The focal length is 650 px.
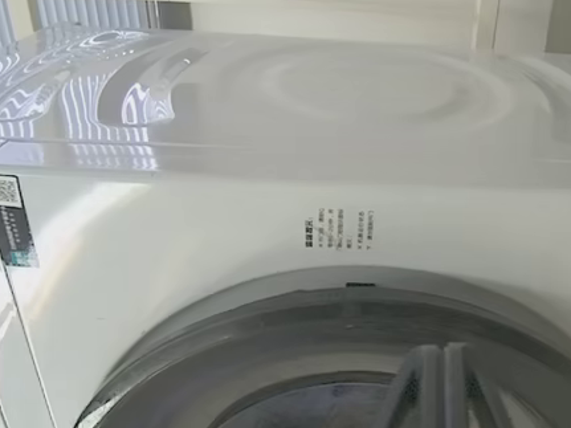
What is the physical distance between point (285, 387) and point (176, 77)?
26.4 cm

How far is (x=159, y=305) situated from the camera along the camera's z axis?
1.523 feet

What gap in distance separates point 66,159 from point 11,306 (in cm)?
11.6

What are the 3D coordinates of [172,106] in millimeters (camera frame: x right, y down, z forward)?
(-79, -77, 503)

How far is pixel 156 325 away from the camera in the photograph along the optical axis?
0.469m

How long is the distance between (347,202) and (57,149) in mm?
184

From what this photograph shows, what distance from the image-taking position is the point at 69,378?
19.63 inches

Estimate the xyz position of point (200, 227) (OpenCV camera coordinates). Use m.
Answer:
(-0.052, 0.009, 0.431)

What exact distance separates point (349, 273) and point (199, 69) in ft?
0.796

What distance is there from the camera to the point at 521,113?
19.23 inches

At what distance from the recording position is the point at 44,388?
0.506 metres

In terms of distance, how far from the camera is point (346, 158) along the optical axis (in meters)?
0.429

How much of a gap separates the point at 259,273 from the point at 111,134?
0.132 m

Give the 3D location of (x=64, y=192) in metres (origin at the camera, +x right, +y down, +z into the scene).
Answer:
(-0.130, -0.012, 0.427)

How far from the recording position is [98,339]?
481 millimetres

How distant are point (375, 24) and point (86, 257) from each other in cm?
85.2

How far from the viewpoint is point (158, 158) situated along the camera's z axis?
431mm

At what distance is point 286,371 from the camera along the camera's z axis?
1.415 feet
